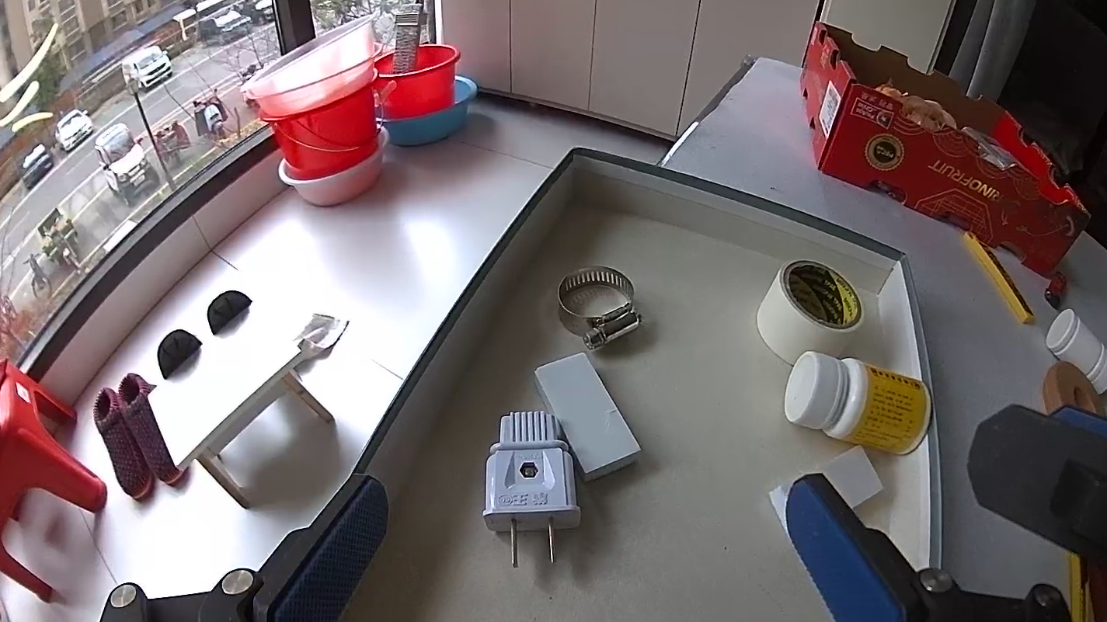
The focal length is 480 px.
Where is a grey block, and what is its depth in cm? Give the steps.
Pixel: (587, 408)
Edge pixels: (562, 427), (613, 400)
Span in pixels = sqrt((613 - 562)^2 + (427 - 400)^2) = 58 px
Physical span ≈ 2.2 cm
Depth = focal length * physical span / span in pixels = 480 * 2.2 / 58 = 18.2 cm
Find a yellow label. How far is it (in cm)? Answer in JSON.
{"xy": [895, 411], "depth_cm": 16.4}
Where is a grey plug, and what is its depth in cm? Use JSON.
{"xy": [530, 481], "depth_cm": 15.3}
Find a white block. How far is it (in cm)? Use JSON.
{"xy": [855, 477], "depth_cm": 16.7}
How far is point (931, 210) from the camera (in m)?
0.323
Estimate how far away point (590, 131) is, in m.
1.364
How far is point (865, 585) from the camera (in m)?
0.067
